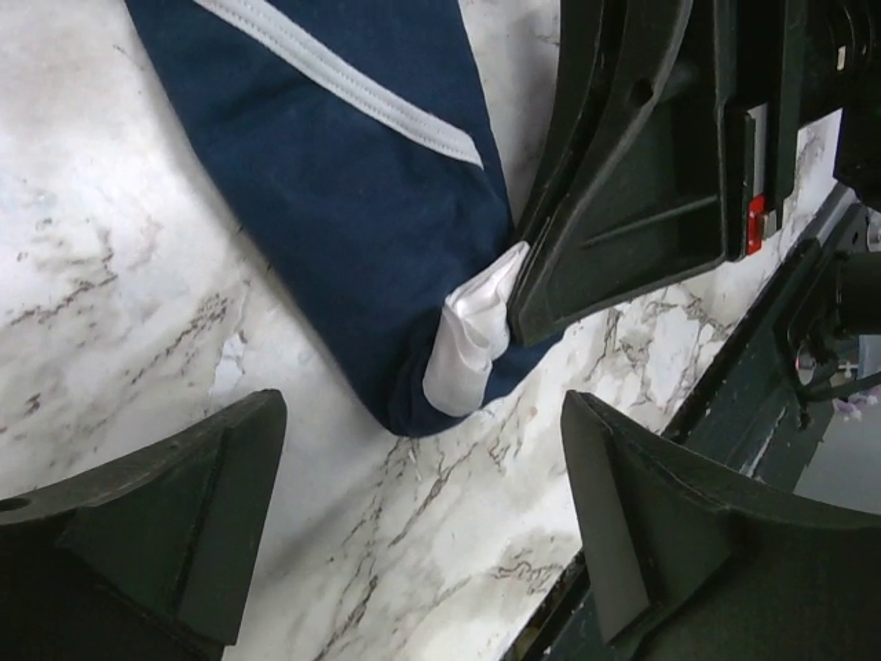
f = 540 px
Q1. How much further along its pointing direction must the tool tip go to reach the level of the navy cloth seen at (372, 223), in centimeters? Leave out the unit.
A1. 4.4

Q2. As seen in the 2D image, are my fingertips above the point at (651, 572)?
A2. yes

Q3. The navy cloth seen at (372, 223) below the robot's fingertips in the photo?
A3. no

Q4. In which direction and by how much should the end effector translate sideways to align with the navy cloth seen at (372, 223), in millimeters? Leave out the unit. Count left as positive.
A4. +14

